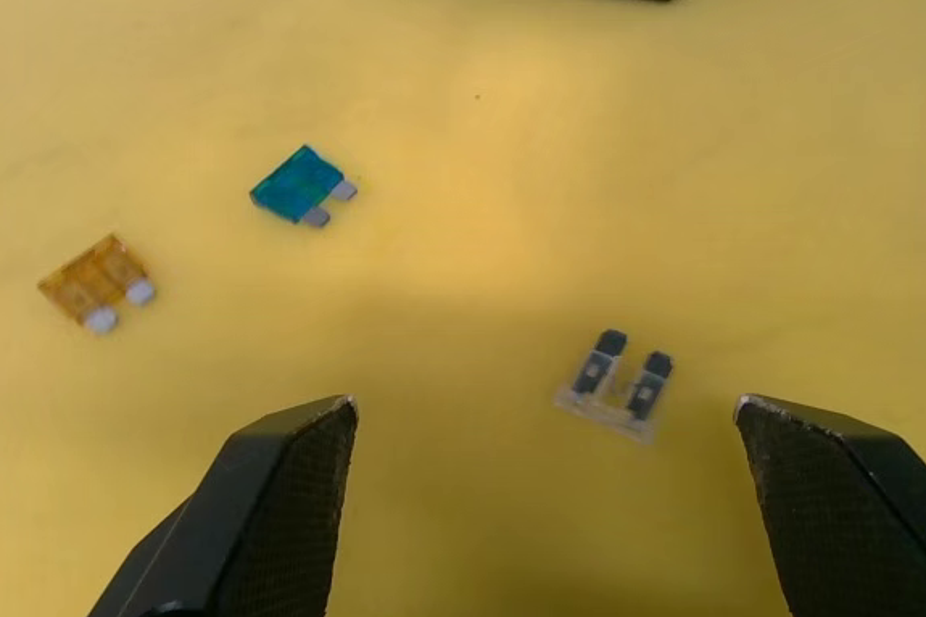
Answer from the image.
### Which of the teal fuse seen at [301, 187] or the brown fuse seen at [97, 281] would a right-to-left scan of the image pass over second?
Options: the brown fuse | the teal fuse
the brown fuse

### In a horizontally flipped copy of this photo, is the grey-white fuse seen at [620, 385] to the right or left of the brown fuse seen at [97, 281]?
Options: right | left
left

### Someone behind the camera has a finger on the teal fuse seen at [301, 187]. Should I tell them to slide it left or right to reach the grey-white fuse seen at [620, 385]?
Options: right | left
right

